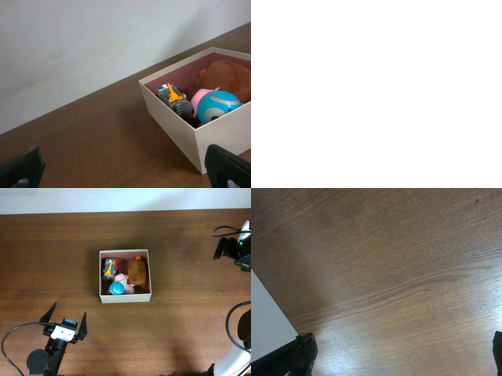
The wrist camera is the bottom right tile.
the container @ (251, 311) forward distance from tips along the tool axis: 151 millimeters
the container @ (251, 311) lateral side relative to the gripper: left
